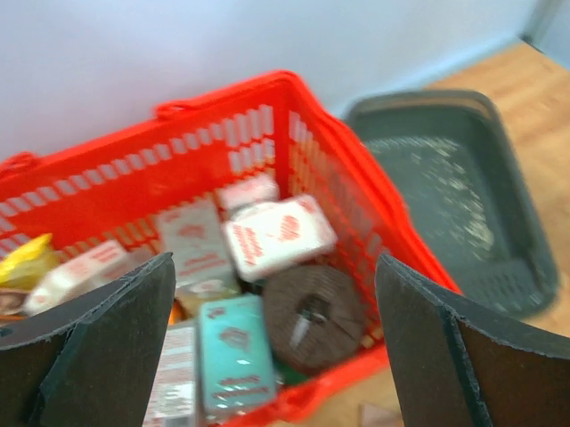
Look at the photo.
depth diff the spot at pixel (x=76, y=263) - the spot at pixel (x=69, y=389): 14.0 inches.
depth diff the spot at pixel (x=59, y=66) - the spot at pixel (x=232, y=394): 2.5 inches.
depth diff the spot at pixel (x=93, y=285) - the spot at pixel (x=50, y=311): 13.4 inches.
